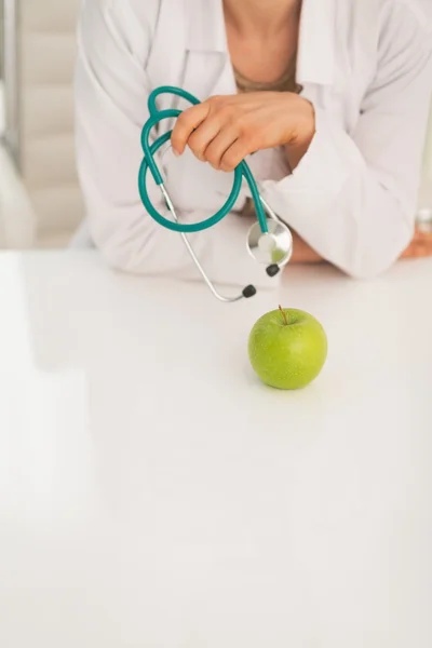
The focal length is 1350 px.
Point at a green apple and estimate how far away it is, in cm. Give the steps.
Position in the image: (287, 348)
Endpoints: (287, 309), (287, 388)
Size in pixels = 388 - 309 = 79 px
Real size ≈ 7.5 cm
Distance = focal length × real size / size in pixels = 1350 × 7.5 / 79 = 128.2 cm
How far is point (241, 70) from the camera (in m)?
1.545
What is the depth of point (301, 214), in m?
1.512
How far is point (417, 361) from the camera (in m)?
1.378
